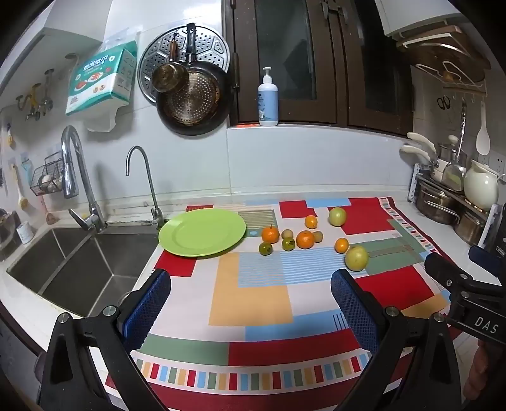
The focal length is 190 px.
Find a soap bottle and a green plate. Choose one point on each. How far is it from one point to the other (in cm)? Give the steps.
Soap bottle: pixel (268, 90), depth ≈ 47.5 cm
Green plate: pixel (204, 231), depth ≈ 48.3 cm
Gap in the image plane ≈ 43.3 cm
Depth gap = 48.3 - 47.5 = 0.8 cm
Straight-line distance = √(gap in the image plane² + depth gap²) = √(43.3² + 0.8²) = 43.3 cm
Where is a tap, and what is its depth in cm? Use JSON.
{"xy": [157, 214], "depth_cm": 53.5}
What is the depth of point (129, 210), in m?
0.614
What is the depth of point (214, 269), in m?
0.368
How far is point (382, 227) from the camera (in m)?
0.466
